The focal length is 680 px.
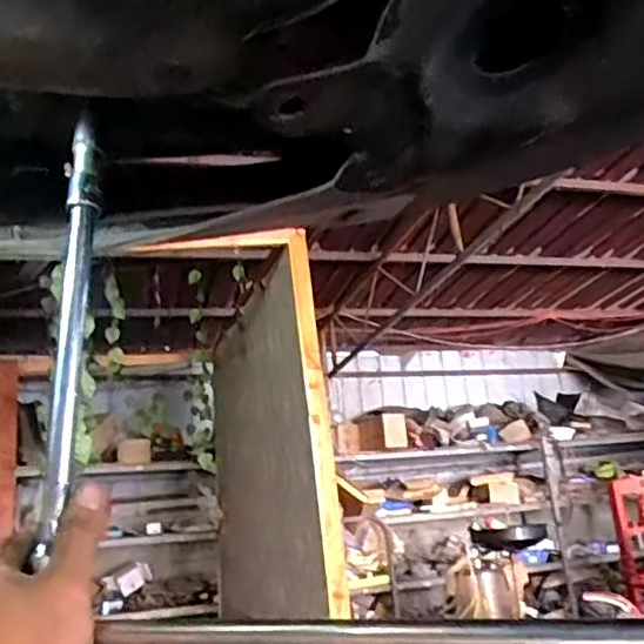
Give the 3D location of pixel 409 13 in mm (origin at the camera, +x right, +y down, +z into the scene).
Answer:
(35, -124, 272)

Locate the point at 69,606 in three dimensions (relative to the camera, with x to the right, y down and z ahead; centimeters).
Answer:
(-11.8, 13.3, 31.6)

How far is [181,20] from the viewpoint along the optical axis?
0.306 m

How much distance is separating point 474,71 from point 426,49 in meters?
0.040

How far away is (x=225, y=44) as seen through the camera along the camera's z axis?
315mm

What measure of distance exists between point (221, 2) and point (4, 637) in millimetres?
302

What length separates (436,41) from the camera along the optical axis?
0.292 metres

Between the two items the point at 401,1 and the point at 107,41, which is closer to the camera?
the point at 401,1

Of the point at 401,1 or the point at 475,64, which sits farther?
the point at 475,64

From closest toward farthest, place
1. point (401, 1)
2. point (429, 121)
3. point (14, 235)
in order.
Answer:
point (401, 1), point (429, 121), point (14, 235)

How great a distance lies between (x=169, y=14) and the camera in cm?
30.3

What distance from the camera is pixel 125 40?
0.313m

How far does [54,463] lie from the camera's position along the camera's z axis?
0.372 m

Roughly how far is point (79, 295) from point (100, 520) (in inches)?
5.45

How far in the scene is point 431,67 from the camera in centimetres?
30.1

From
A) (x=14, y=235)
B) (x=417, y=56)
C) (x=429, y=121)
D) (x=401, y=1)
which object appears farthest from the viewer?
(x=14, y=235)

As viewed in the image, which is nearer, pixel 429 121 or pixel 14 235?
pixel 429 121

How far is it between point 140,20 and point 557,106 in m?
0.210

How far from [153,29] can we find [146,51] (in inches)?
0.48

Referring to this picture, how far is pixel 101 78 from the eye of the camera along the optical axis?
1.088 feet

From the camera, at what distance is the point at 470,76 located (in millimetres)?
322

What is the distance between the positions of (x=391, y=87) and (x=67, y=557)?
0.276 metres

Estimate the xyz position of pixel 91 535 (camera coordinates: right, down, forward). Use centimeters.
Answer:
(-12.0, 11.0, 35.1)
